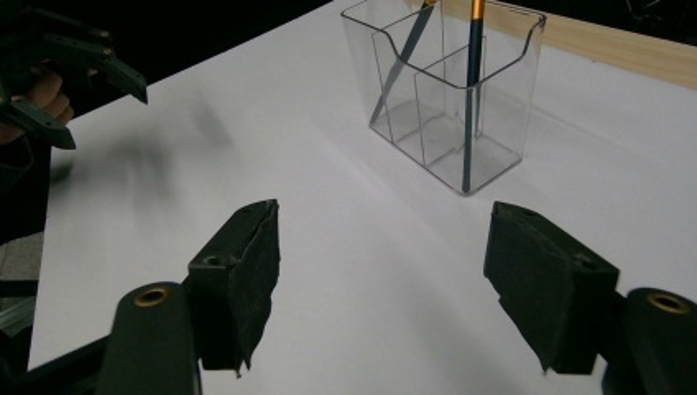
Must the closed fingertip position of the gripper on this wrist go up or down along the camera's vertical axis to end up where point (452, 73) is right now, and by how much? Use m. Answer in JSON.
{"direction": "up", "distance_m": 0.087}

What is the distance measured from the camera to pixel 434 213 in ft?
0.805

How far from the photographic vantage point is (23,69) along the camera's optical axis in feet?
0.961

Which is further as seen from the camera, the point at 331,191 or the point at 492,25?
the point at 331,191

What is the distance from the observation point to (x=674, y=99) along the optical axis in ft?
0.868

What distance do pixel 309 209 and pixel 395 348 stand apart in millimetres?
124

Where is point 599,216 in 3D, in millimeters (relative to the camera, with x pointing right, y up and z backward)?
(152, -11, -214)

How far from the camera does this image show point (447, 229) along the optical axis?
0.767 feet

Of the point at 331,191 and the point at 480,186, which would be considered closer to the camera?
the point at 480,186

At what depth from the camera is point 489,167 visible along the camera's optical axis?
239mm

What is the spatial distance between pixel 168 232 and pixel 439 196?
0.221m

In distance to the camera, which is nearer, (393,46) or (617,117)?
(393,46)

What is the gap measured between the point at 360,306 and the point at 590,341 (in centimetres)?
15.3

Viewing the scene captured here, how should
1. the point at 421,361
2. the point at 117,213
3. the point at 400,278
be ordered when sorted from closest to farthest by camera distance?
1. the point at 421,361
2. the point at 400,278
3. the point at 117,213

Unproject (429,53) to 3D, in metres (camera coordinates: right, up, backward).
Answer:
(0.062, 0.109, -0.271)

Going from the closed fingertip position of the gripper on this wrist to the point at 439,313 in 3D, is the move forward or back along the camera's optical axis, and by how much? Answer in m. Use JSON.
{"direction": "forward", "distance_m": 0.085}

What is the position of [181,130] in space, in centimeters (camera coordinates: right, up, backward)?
(-19.0, 7.6, -40.7)

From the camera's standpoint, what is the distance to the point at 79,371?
0.058 m

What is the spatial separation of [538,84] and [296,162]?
224mm

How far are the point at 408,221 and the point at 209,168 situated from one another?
0.674 ft

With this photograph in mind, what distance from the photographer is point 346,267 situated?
0.233 m

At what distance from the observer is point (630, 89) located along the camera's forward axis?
0.927 ft

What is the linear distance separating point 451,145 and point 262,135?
0.679ft

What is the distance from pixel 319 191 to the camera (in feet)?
0.940

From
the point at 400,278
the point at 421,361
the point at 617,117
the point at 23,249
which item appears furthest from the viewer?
the point at 23,249

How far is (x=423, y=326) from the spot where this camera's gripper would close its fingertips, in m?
0.109

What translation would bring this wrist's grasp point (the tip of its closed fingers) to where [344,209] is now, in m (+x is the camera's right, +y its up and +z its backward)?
(-0.012, -0.003, -0.155)
